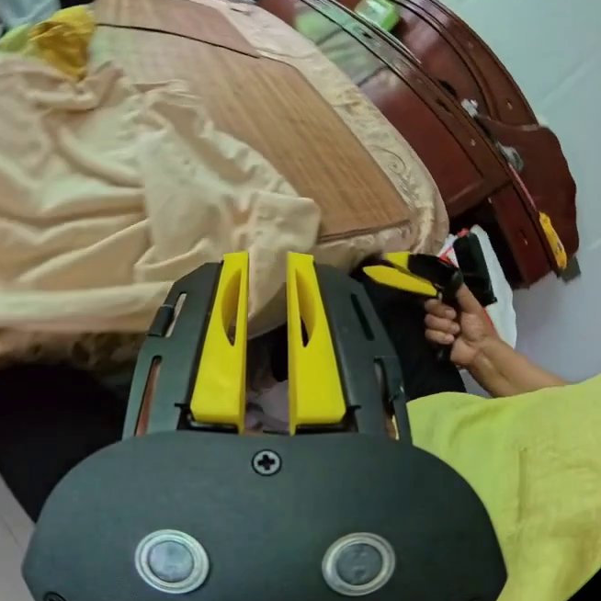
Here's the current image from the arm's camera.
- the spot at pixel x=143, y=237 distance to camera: 0.305 meters
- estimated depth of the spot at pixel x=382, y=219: 0.743 meters
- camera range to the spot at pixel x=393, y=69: 0.950 meters
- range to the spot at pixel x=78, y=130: 0.279 meters
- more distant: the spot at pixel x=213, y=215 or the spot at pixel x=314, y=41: the spot at pixel x=314, y=41
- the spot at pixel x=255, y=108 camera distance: 0.598 meters
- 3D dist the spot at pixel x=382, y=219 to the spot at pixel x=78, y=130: 0.797 meters
